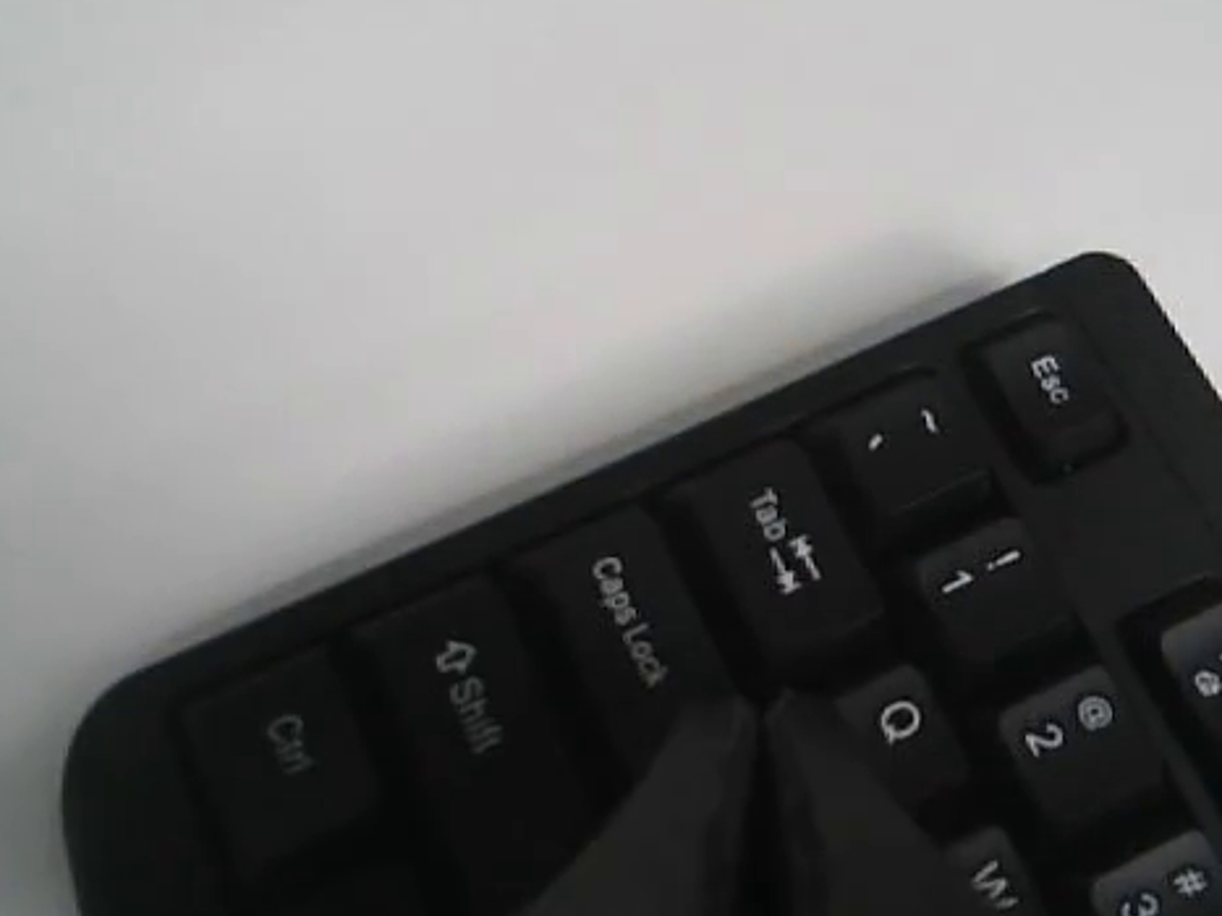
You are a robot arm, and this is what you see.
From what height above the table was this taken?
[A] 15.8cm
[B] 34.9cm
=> A
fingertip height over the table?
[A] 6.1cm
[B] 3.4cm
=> B
